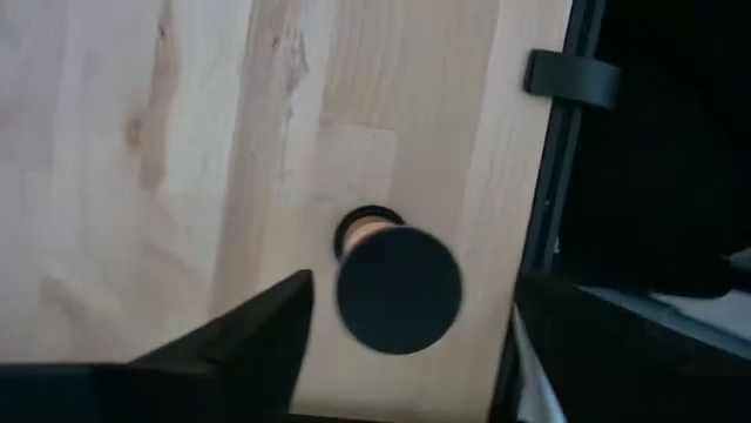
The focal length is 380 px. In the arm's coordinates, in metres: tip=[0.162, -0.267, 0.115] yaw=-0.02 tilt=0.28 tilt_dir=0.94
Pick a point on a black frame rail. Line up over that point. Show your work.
Black frame rail: at (552, 176)
Where the gripper would land: (398, 264)
Error right in the image ≈ 0.115 m
Error up in the image ≈ 0.026 m
Image right, in the arm's axes = (cos(yaw), sin(yaw)) = (cos(-0.02), sin(-0.02)) = (1.000, -0.020)
Image up, in the arm's axes = (-sin(yaw), cos(yaw)) = (0.020, 1.000)
Move = error right * image right + error up * image up = 0.115 * (1.000, -0.020) + 0.026 * (0.020, 1.000) = (0.116, 0.024) m
Target = tip + move = (0.162, -0.267) + (0.116, 0.024) = (0.278, -0.243) m
Length of the move = sqrt(0.116^2 + 0.024^2) = 0.118 m
Lined up before moving (within 0.02 m)? 0.118 >= 0.02, so no
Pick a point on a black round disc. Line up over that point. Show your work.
Black round disc: at (399, 293)
Where the gripper would land: (398, 264)
Error right in the image ≈ -0.001 m
Error up in the image ≈ -0.010 m
Image right, in the arm's axes = (cos(yaw), sin(yaw)) = (cos(-0.02), sin(-0.02)) = (1.000, -0.020)
Image up, in the arm's axes = (-sin(yaw), cos(yaw)) = (0.020, 1.000)
Move = error right * image right + error up * image up = -0.001 * (1.000, -0.020) + (-0.010) * (0.020, 1.000) = (-0.001, -0.010) m
Target = tip + move = (0.162, -0.267) + (-0.001, -0.010) = (0.161, -0.277) m
Length of the move = sqrt((-0.001)^2 + (-0.010)^2) = 0.010 m
Lined up before moving (within 0.02 m)? 0.010 < 0.02, so yes
